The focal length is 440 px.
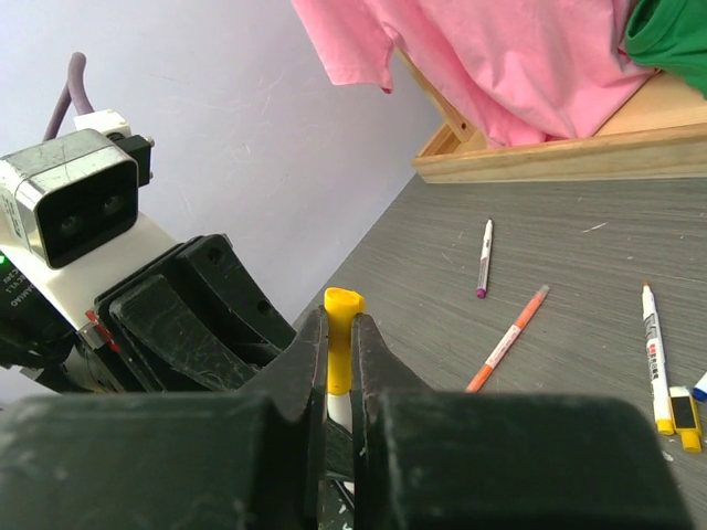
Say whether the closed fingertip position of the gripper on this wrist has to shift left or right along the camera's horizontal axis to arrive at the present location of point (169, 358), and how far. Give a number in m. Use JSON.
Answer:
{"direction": "left", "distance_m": 0.065}

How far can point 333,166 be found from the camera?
2.682ft

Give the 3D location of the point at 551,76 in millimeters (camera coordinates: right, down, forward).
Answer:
(250, -237, 527)

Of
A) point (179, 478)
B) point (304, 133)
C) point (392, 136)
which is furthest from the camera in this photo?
point (392, 136)

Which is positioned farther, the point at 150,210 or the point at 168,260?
the point at 150,210

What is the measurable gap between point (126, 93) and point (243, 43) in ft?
0.67

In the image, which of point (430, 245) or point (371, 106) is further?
point (371, 106)

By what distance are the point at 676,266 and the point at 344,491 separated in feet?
1.25

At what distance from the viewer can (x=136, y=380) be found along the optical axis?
18.4cm

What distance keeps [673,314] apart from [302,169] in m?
0.61

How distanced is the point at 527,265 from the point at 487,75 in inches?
9.34

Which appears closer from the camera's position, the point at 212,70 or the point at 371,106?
the point at 212,70

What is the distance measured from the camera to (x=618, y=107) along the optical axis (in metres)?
0.53

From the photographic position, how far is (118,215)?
180 mm

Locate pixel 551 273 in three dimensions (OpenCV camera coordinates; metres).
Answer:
(0.214, 0.003, 0.453)

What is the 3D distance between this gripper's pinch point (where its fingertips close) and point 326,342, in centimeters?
3.7

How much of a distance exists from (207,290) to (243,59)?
653 mm

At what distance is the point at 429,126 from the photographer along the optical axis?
88.1 cm

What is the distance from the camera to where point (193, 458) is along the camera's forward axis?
31 millimetres

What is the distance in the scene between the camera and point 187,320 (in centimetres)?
17.4

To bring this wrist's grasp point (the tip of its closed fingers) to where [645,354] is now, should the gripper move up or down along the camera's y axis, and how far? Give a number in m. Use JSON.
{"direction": "down", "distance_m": 0.049}

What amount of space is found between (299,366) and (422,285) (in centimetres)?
51.4

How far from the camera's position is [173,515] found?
0.03 m

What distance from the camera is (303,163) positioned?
2.609 ft

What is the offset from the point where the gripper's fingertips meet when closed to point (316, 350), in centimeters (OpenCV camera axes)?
(-0.5, 0.2, -4.3)

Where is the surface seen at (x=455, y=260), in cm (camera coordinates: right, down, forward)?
(14.4, -1.4, 58.0)

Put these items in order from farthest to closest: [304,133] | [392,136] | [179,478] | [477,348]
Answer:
[392,136]
[304,133]
[477,348]
[179,478]
